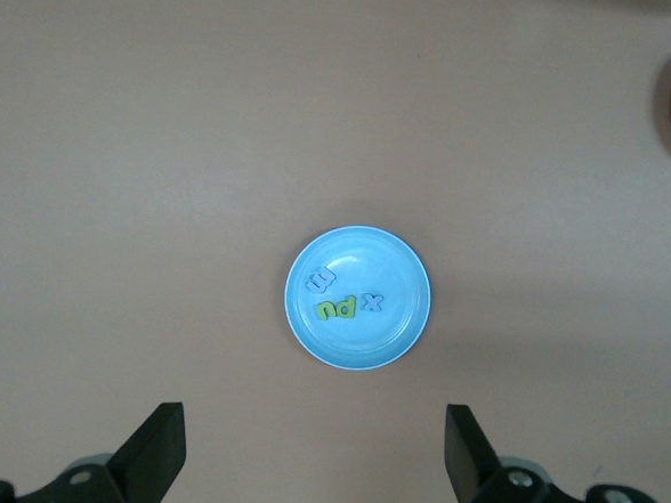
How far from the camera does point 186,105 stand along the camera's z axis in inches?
24.59

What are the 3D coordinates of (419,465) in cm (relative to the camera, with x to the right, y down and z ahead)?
(12.3, 31.5, 63.7)

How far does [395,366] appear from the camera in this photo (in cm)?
63.2

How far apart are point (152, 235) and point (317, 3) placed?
0.398 m

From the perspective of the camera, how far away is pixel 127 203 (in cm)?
63.0

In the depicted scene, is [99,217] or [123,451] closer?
[123,451]

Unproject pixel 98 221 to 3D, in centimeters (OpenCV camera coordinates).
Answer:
(-33.7, -4.2, 63.2)

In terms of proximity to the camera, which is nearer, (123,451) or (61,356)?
(123,451)

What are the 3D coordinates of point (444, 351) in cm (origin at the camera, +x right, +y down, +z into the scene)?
(15.7, 14.5, 63.1)

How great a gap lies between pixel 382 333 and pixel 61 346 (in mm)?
466

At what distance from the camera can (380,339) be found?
0.624m

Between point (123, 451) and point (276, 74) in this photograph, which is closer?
point (123, 451)

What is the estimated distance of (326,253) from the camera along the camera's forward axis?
24.46 inches

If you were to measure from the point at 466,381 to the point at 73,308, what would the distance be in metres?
0.576

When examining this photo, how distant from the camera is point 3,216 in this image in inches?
24.90

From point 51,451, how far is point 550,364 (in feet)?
2.433

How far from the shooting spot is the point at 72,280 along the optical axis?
25.00 inches

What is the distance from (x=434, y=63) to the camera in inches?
24.36

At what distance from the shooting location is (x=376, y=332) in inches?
24.63

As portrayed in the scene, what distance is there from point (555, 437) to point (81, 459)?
696 mm

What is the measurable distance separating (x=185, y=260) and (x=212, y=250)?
4.2 cm
